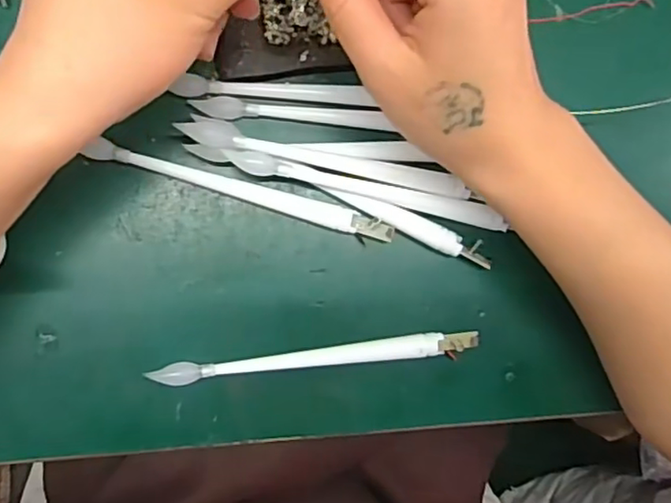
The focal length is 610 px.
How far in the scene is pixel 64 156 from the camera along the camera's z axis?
212mm

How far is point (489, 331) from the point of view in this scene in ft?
1.043

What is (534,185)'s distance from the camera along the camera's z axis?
0.253 m

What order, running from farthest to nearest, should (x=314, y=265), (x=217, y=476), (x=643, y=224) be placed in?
(x=217, y=476) → (x=314, y=265) → (x=643, y=224)

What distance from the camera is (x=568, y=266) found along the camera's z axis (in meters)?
0.270

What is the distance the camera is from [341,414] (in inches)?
12.03

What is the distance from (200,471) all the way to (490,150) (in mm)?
290

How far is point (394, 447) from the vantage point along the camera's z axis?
48.5cm

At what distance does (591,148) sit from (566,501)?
39.47 inches

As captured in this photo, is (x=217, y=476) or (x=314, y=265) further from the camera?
(x=217, y=476)

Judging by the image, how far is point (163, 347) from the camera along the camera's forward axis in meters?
0.295

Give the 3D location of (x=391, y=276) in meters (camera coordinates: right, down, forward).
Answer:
(0.028, 0.013, 0.311)

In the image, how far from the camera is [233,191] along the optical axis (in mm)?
300

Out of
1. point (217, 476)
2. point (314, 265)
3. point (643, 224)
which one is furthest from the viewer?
point (217, 476)

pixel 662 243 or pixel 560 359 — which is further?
pixel 560 359

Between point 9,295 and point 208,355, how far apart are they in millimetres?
98

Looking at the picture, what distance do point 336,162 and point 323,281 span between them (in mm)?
60

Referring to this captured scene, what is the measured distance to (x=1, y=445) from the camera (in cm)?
28.8

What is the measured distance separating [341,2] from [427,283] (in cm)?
14.5

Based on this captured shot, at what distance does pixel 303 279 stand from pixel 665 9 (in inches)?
9.41

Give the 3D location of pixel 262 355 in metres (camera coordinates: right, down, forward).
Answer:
(-0.036, 0.051, 0.302)

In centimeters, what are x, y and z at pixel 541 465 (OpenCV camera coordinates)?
(39.5, 41.2, 118.6)
